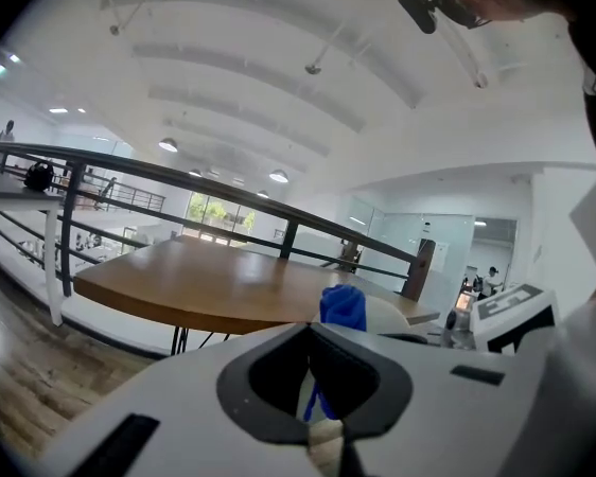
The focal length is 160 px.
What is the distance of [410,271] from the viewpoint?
147.3cm

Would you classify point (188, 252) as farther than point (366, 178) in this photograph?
No

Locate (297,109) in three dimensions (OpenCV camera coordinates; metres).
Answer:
(-0.031, -2.945, 3.142)

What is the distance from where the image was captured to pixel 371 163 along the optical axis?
2708 millimetres

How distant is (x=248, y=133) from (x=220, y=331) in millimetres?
5268

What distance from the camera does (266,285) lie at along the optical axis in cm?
36.5

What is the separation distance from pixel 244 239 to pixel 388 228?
14.663 feet

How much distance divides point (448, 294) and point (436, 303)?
31.5 centimetres

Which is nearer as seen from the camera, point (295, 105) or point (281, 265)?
point (281, 265)

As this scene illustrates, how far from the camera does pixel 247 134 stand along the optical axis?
4.201m

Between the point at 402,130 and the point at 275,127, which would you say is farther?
the point at 275,127

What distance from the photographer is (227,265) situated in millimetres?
433

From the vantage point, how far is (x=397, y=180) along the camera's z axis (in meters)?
2.230

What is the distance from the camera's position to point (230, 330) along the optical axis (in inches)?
7.62

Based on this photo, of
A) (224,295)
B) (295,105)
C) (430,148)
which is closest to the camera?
(224,295)

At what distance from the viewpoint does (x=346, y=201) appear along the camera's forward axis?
4.079 meters

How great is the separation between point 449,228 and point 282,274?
3.990 m

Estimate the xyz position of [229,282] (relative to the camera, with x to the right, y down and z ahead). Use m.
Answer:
(-0.143, 0.091, 0.315)

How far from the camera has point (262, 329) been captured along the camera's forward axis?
20.9 centimetres

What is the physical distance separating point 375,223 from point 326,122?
10.012ft

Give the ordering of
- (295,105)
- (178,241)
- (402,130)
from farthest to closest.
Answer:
(295,105) → (402,130) → (178,241)

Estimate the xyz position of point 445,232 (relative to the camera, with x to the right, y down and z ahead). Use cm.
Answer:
(322.6, -16.5, 276.0)

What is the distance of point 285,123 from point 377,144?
92.71 inches
